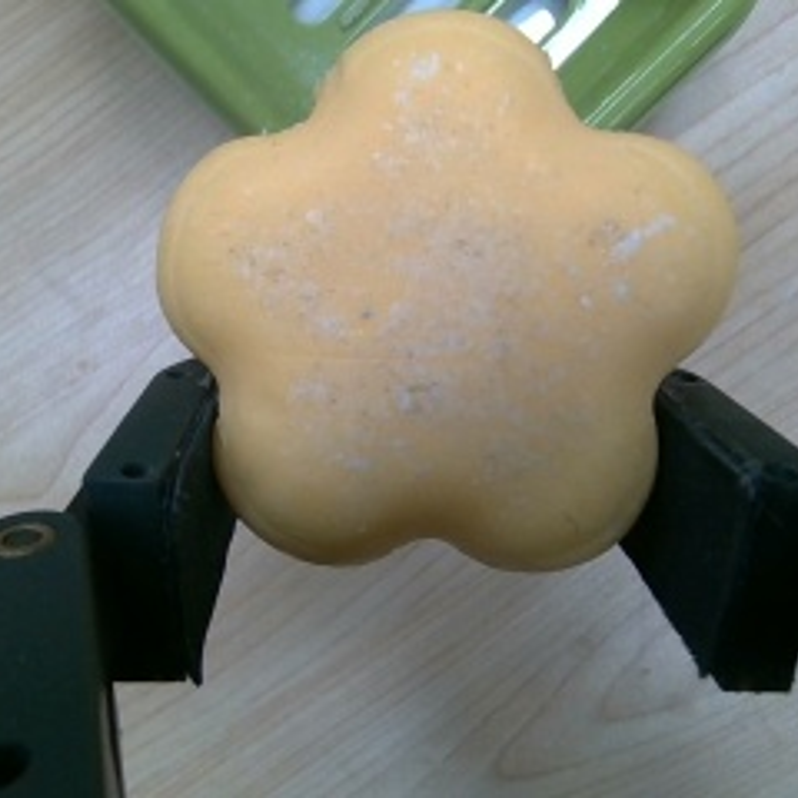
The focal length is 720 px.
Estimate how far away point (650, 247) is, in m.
0.070
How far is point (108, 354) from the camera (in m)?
0.168
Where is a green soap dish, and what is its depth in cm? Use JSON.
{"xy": [257, 64], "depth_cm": 12.9}
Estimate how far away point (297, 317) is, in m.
0.073
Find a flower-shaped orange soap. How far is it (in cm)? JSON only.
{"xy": [450, 257], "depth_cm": 7.1}
